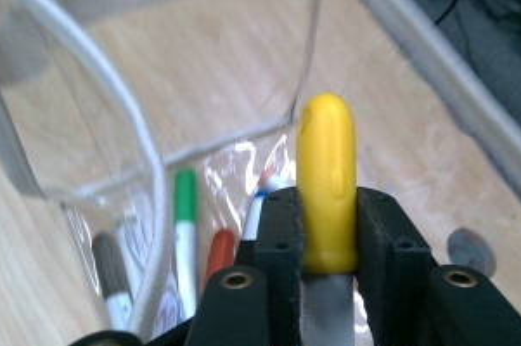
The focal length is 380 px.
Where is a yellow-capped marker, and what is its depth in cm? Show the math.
Pixel: (324, 137)
Endpoints: (296, 183), (355, 183)
Size in pixels = 355 − 296 = 59 px
True size ≈ 1.6 cm
Distance = focal length × true size ÷ size in pixels = 380 × 1.6 ÷ 59 = 10.3 cm
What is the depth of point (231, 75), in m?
0.354
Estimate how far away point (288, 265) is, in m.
0.074
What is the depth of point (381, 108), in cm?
37.6
